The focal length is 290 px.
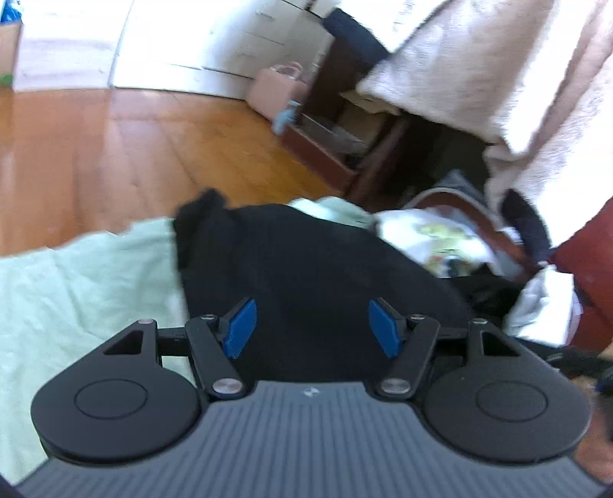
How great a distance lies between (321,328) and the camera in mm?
214

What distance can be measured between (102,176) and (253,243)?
464 mm

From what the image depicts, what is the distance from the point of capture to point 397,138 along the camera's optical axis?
61.1 centimetres

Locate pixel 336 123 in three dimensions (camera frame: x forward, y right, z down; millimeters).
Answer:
(1048, 98, -517)

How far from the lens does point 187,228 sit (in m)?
0.241

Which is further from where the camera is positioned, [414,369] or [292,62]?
[292,62]

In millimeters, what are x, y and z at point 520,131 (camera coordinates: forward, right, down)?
(316, 316, -185)

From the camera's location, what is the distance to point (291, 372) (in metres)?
0.187

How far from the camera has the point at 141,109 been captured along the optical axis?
0.761 metres

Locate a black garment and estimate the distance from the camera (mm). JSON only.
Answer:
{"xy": [307, 261], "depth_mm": 256}

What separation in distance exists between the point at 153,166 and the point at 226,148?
0.279 metres

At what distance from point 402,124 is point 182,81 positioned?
97.6 cm

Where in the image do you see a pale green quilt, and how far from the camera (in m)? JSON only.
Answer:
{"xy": [77, 287], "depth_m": 0.265}

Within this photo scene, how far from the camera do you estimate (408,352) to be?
0.077 metres

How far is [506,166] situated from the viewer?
0.381m

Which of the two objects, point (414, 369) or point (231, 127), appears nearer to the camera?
point (414, 369)

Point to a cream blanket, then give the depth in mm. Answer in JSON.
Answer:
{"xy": [479, 69], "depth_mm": 355}

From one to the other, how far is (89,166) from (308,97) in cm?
76.7

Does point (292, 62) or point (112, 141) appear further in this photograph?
point (292, 62)

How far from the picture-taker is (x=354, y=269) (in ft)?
0.893
